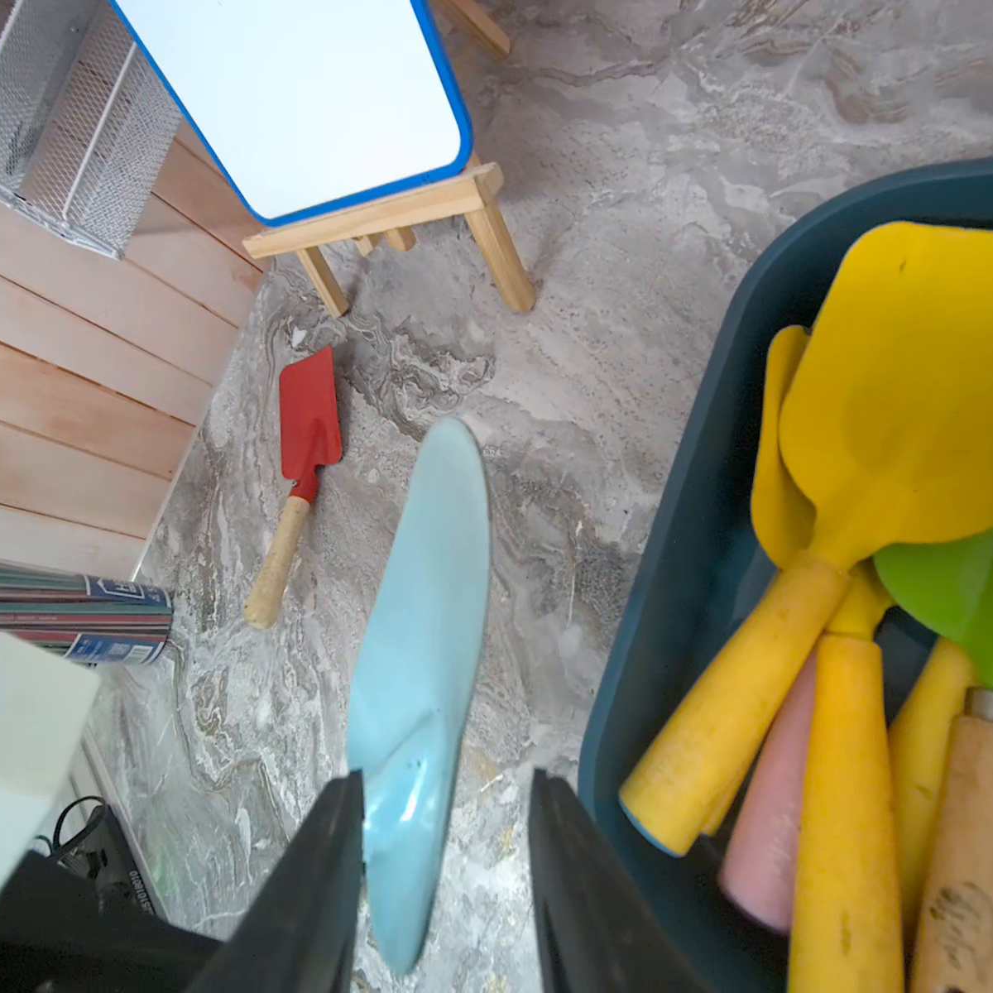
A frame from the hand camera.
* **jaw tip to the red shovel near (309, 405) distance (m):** 0.373
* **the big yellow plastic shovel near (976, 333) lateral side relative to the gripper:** right
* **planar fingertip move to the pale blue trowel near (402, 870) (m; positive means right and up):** [-0.011, -0.035]
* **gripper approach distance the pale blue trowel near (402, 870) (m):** 0.010
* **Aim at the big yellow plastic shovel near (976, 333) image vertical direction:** up
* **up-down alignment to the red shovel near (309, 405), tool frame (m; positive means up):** -0.051
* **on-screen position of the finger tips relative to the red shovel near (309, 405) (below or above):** below
